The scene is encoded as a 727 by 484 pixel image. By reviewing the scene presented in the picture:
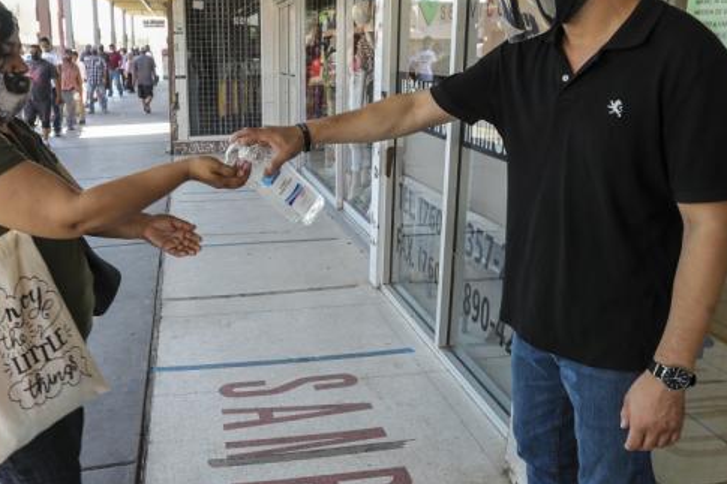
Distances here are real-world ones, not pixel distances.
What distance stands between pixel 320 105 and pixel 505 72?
18.4ft

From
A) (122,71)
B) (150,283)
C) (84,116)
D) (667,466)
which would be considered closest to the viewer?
(667,466)

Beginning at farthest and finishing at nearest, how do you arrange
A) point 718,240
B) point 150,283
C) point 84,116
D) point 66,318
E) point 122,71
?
point 122,71
point 84,116
point 150,283
point 66,318
point 718,240

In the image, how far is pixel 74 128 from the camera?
41.9ft

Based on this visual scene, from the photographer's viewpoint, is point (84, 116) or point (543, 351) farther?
point (84, 116)

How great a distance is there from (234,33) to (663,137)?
9762 mm

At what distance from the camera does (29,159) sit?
1534mm

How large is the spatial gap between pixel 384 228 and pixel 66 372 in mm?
3093

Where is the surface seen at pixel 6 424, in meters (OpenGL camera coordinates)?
(-0.81, -0.41, -1.53)

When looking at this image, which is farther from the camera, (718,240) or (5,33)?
(5,33)

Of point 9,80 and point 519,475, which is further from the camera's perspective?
point 519,475

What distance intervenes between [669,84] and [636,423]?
2.18ft

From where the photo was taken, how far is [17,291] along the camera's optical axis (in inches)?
60.8

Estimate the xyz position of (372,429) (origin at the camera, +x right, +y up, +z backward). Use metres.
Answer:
(0.03, -0.81, -3.09)

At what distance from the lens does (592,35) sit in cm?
152

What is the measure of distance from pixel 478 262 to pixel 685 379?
2.15 metres

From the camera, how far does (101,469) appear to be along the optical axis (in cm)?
272

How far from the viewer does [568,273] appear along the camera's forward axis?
1.60 meters

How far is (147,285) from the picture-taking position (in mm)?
4786

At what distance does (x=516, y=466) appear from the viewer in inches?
106

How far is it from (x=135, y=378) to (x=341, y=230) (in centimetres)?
300

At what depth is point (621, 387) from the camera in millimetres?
1607

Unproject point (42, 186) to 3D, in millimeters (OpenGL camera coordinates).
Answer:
(-691, 119, -1453)
